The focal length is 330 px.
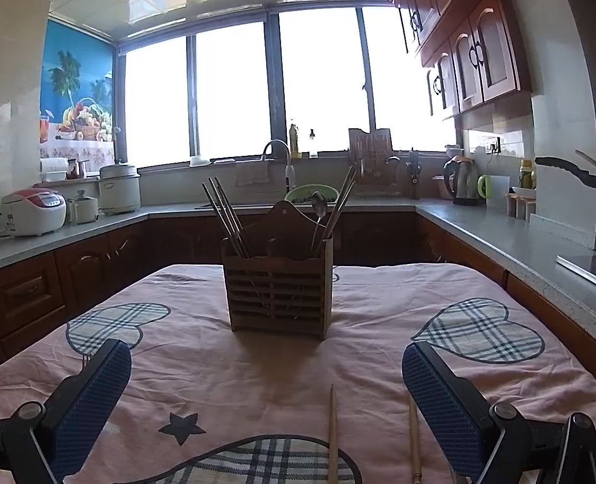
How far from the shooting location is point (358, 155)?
5.758 feet

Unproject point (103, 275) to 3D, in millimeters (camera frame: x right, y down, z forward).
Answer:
(-864, 152, 1271)

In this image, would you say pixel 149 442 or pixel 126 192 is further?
pixel 126 192

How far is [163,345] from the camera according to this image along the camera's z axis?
1.254 ft

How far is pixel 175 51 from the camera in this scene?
6.726 feet

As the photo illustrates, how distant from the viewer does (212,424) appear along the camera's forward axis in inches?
9.92

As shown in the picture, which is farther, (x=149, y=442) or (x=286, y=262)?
(x=286, y=262)

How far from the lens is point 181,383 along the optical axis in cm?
30.9

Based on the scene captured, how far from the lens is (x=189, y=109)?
2.13m

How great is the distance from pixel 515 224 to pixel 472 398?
1016mm

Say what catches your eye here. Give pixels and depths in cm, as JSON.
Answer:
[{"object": "holder", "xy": [278, 291], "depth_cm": 41.2}]

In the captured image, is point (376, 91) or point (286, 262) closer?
point (286, 262)

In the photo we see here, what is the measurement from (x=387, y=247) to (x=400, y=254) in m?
0.07

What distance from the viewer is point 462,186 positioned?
1395 mm

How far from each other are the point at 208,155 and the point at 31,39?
1505mm

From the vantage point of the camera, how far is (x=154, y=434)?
0.23 meters

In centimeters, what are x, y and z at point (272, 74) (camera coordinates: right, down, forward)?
(-14.8, -113.5, 200.5)

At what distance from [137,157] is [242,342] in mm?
2344
